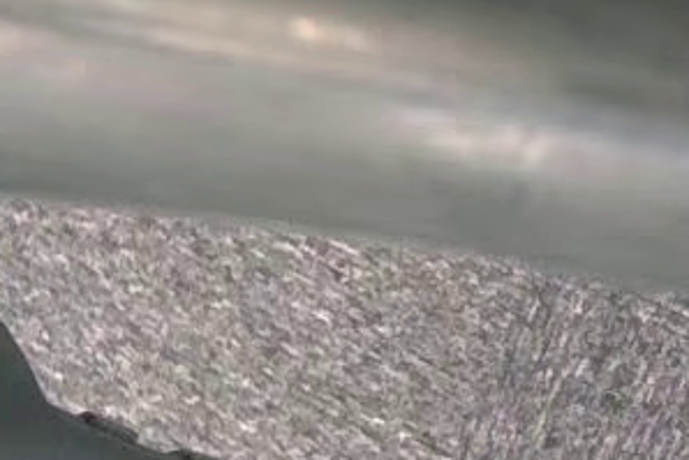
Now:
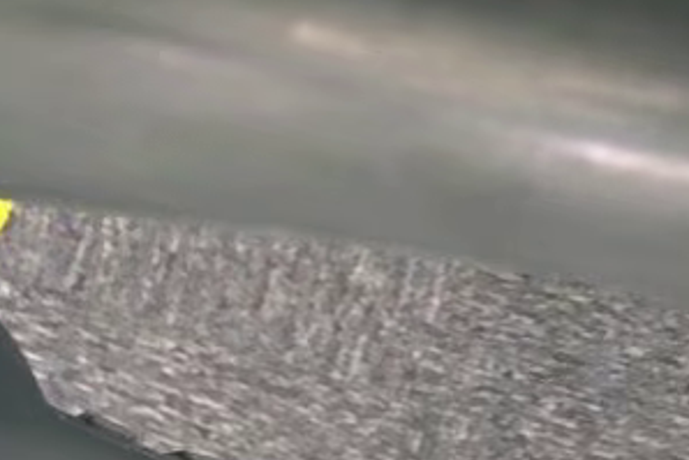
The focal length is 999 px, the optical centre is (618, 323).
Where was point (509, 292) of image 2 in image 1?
hidden
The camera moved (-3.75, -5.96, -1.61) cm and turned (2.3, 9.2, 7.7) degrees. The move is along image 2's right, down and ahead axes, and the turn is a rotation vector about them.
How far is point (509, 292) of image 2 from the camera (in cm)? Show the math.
In image 1: hidden, so can't triangulate
Depth ≈ 87.0 cm
